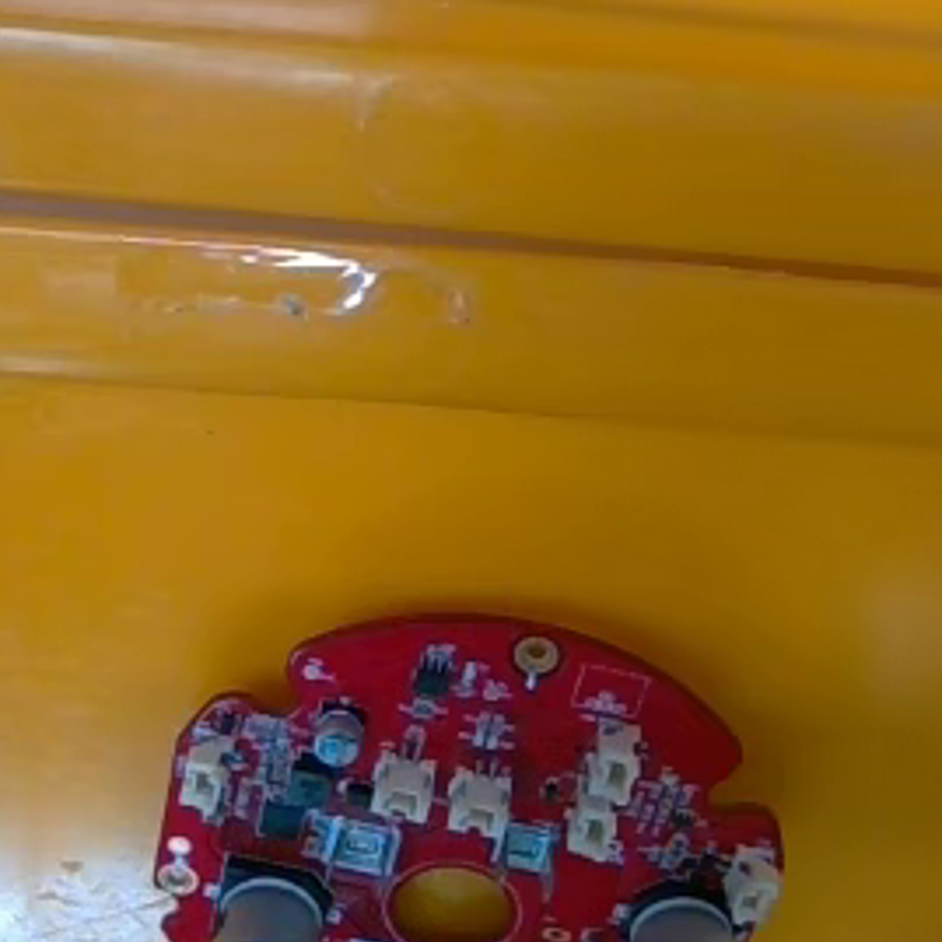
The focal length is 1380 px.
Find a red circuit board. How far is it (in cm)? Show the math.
Pixel: (232, 779)
Endpoints: (162, 843), (779, 843)
Apparent size = 779 - 162 = 617 px
Physical size: about 9.2 cm
Depth = focal length * physical size / apparent size = 1380 * 9.2 / 617 = 20.6 cm
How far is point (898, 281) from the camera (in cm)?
12.4
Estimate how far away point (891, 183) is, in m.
0.120
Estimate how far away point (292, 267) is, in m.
0.122
